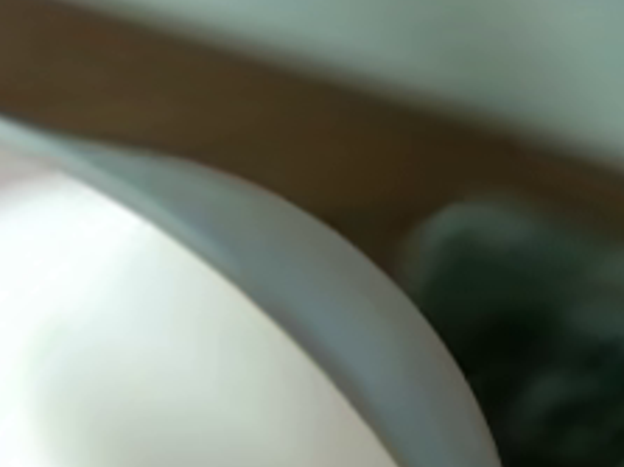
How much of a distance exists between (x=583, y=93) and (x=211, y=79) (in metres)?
0.18

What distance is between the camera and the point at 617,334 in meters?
0.41

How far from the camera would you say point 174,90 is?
0.47 m

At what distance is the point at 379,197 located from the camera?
445mm

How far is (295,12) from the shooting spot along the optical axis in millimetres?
459

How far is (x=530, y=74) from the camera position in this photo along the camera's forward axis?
0.45 m

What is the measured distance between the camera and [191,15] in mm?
479

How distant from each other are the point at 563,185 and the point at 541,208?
0.02 m

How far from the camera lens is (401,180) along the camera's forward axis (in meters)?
0.45

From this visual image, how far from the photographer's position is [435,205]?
0.45m

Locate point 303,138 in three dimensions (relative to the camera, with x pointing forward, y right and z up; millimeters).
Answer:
(460, -2, 46)

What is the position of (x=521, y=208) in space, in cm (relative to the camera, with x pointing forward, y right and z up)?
(45.1, 10.6, 1.3)

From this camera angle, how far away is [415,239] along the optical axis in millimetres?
436

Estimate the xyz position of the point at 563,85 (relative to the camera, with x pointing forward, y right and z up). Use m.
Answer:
(0.444, 0.125, 0.074)
